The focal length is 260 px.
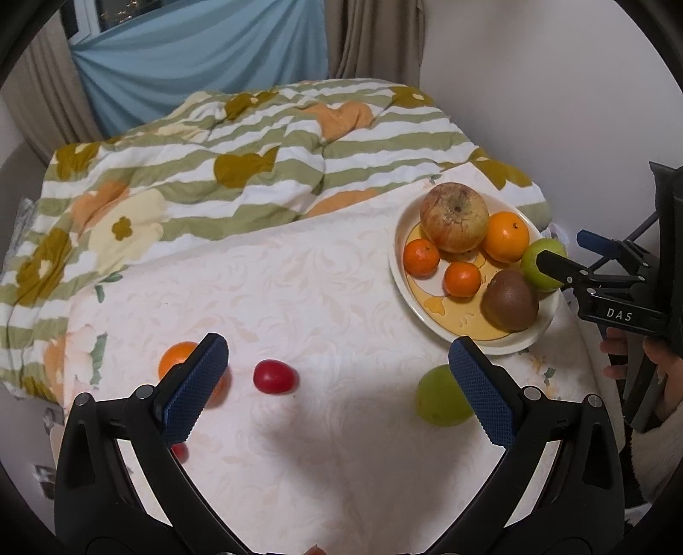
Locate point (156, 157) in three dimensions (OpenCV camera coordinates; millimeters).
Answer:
(-579, -327, 637)

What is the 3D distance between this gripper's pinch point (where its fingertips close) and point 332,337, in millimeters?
103

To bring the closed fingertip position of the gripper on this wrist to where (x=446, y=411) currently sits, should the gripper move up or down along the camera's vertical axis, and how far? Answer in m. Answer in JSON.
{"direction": "down", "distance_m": 0.071}

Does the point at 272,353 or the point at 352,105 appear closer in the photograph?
the point at 272,353

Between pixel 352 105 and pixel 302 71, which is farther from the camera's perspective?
pixel 302 71

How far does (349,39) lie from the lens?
89.5 cm

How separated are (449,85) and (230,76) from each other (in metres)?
1.05

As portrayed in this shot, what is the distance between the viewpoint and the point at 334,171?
64.1 centimetres

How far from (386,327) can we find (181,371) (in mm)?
187

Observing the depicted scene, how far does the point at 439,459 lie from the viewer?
0.16 m

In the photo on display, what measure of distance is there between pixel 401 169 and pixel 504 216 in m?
0.38

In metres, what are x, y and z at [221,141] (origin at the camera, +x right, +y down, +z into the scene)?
(-0.393, -0.396, 0.745)

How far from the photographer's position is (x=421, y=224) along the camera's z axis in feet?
0.85

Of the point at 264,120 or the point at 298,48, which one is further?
the point at 298,48

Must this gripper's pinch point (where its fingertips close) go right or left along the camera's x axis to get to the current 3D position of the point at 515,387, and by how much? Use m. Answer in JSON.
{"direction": "right", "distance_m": 0.059}

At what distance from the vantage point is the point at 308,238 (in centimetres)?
28.7

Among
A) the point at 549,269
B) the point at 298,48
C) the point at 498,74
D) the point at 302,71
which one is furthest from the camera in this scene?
the point at 302,71

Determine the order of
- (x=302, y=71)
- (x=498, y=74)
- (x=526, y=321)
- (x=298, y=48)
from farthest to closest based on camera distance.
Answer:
(x=302, y=71)
(x=298, y=48)
(x=498, y=74)
(x=526, y=321)

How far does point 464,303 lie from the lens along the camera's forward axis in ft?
0.78

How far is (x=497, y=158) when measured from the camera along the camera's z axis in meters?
0.79

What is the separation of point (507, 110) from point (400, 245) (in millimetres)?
810

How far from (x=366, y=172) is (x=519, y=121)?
572mm

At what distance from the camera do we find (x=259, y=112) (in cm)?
80.4

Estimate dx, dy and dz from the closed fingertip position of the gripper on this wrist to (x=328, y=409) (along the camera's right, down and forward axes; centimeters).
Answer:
(-0.9, 8.8, 6.4)

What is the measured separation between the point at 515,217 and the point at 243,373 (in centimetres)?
31.2

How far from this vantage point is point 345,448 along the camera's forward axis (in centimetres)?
17.5

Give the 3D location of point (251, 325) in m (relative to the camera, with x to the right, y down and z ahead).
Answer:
(-0.084, 0.060, 0.234)
